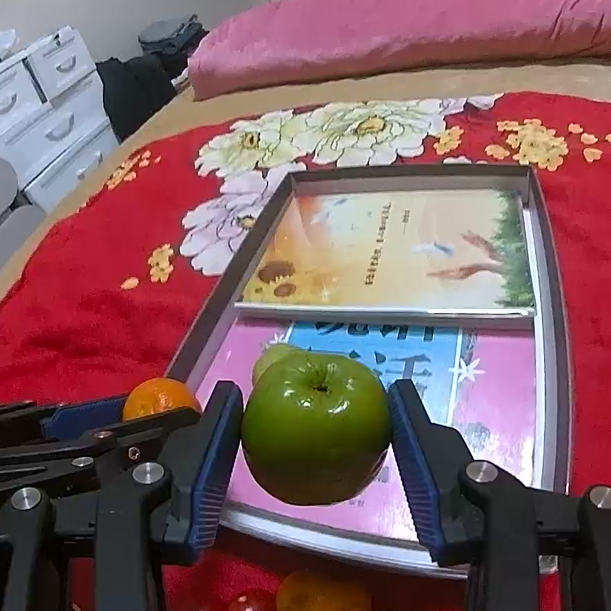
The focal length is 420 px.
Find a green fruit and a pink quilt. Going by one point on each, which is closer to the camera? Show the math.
Green fruit: at (315, 429), depth: about 10.0 cm
Pink quilt: at (445, 15), depth: about 57.7 cm
Comparison: 10.0 < 57.7
Closer to the camera: green fruit
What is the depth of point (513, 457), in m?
0.188
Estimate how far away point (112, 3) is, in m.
1.703
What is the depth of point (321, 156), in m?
0.449
